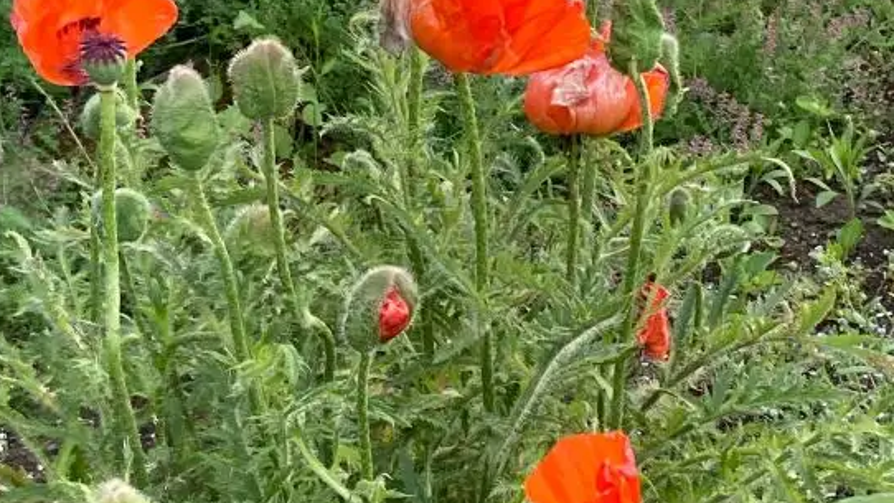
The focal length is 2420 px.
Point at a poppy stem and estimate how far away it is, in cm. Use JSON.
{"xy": [116, 287], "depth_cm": 98.2}
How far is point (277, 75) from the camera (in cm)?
100.2
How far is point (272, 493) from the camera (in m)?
1.01
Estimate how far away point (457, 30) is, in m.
0.96
